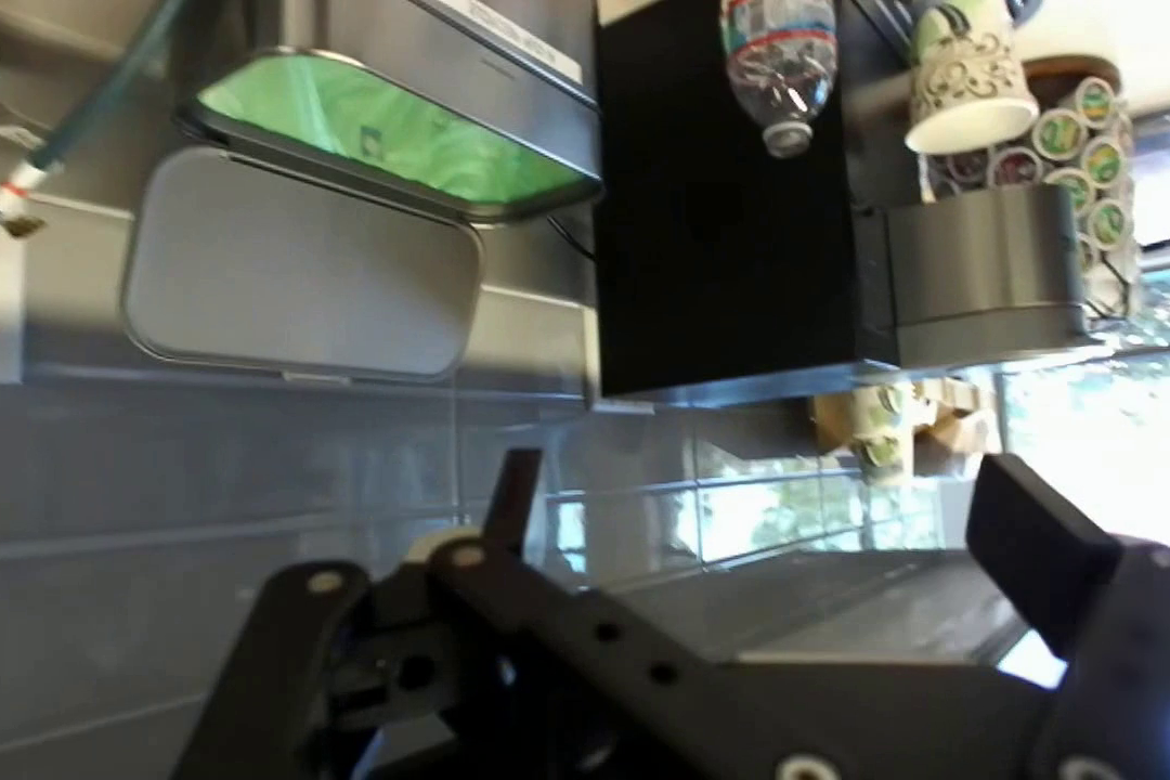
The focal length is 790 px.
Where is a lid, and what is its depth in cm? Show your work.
Location: (302, 280)
Opposite edges: (282, 371), (322, 185)
Size in pixels = sqrt((322 - 282)^2 + (371 - 185)^2) = 190 px
Actual size: about 11.0 cm
Depth = focal length * actual size / size in pixels = 790 * 11.0 / 190 = 45.7 cm
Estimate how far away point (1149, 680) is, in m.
0.084
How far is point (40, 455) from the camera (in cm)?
46.6
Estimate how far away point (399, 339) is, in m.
0.530
